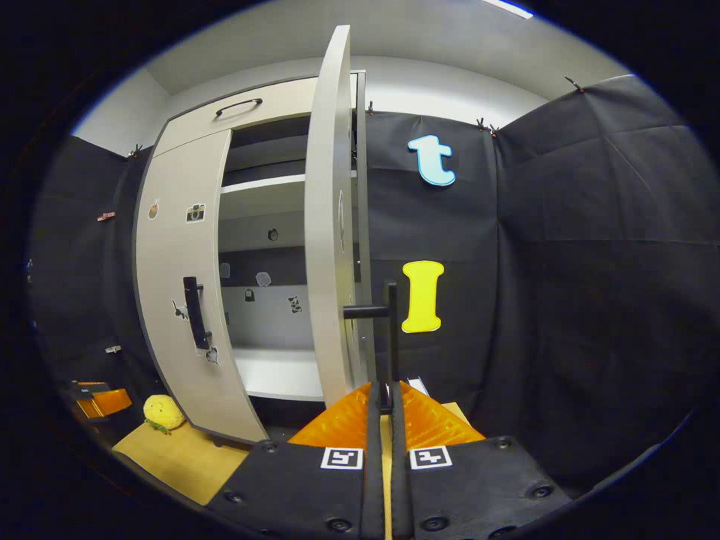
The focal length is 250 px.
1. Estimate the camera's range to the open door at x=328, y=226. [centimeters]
11.7 cm.
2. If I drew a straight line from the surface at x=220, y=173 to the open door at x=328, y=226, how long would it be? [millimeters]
372 mm.
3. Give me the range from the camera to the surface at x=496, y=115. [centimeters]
83.2 cm.
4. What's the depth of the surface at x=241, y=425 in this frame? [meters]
0.391 m.
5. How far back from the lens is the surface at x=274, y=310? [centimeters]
65.5 cm.
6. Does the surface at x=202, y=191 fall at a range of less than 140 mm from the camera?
No.
